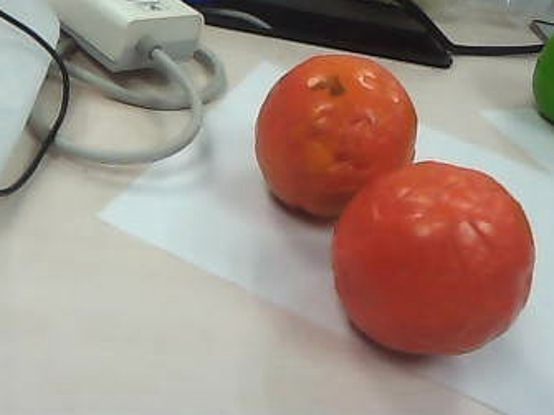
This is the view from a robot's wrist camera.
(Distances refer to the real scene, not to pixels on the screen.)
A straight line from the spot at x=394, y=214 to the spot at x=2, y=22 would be 21.6 centimetres long.
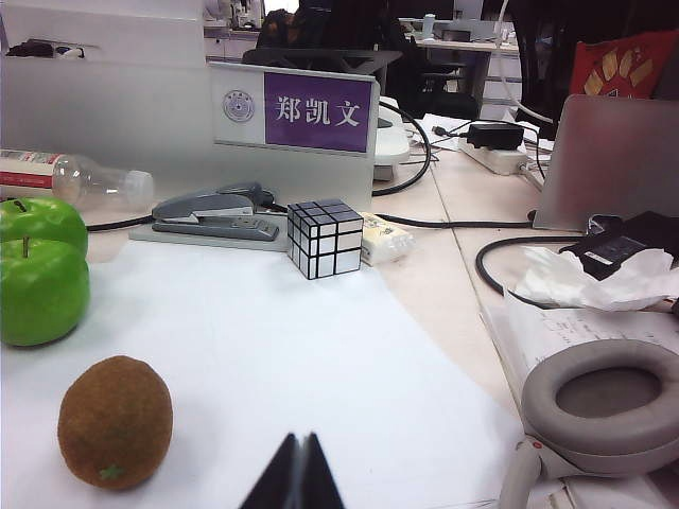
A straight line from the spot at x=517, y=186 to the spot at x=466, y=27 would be 323.2 centimetres long.
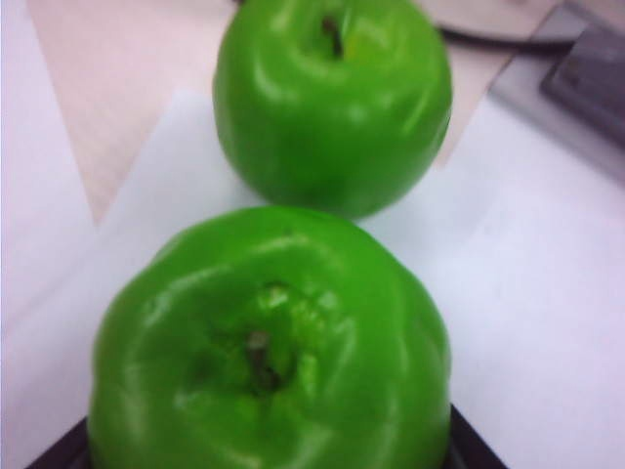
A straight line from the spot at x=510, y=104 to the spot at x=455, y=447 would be 18.9 centimetres long.
